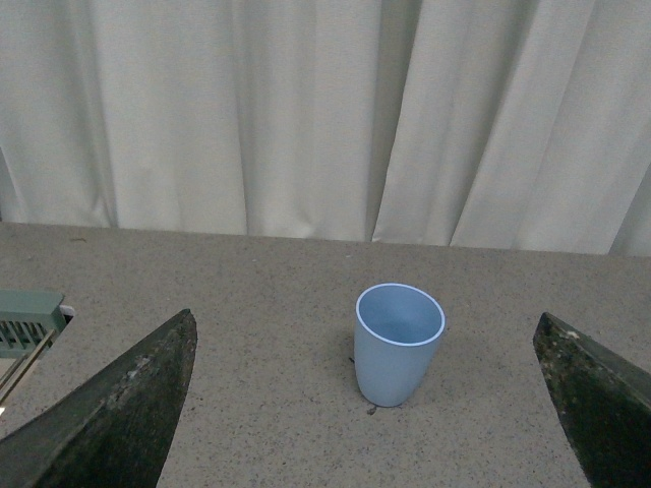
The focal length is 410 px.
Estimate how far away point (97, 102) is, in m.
0.54
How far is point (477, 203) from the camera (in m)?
0.59
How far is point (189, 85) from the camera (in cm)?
51.1
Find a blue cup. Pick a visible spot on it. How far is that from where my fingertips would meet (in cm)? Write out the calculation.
Where the fingertips would meet: at (366, 323), depth: about 10.2 cm
Blue cup: at (399, 345), depth: about 32.4 cm
Forward = object depth - fingertip depth = 32.4 - 10.2 = 22.2 cm
Right of the fingertips: about 4.9 cm
Down from the fingertips: about 5.7 cm
Straight-line distance = sqrt(forward^2 + right^2 + down^2) = sqrt(22.2^2 + 4.9^2 + 5.7^2) = 23.4 cm
